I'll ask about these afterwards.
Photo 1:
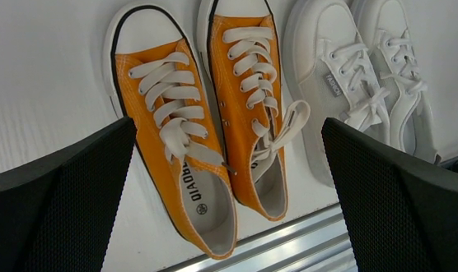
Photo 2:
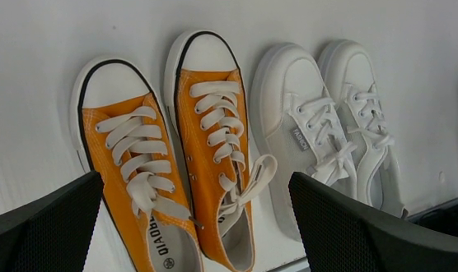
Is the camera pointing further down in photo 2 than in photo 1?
no
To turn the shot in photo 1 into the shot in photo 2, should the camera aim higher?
yes
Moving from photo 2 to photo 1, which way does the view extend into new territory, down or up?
down
